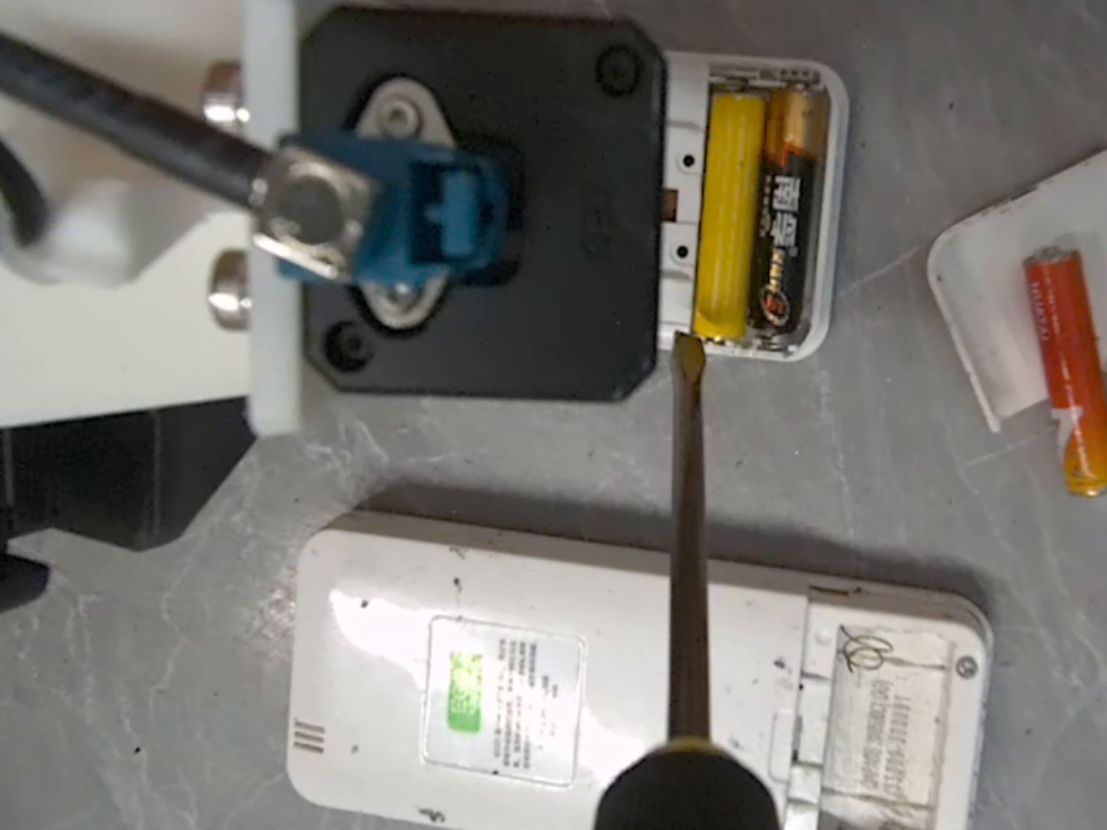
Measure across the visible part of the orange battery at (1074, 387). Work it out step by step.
Physical size ≈ 4.3 cm
Opposite edges: (1049, 249), (1095, 494)
Size in pixels = √((1095 − 1049)² + (494 − 249)²) = 249 px
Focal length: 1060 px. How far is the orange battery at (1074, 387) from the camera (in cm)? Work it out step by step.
Distance = focal length × physical size ÷ size in pixels = 1060 × 4.3 ÷ 249 = 18.3 cm
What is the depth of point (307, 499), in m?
0.229
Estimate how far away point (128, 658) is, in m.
0.237
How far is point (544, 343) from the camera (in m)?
0.091
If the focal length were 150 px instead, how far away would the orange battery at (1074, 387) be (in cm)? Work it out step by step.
Distance = focal length × physical size ÷ size in pixels = 150 × 4.3 ÷ 249 = 2.6 cm
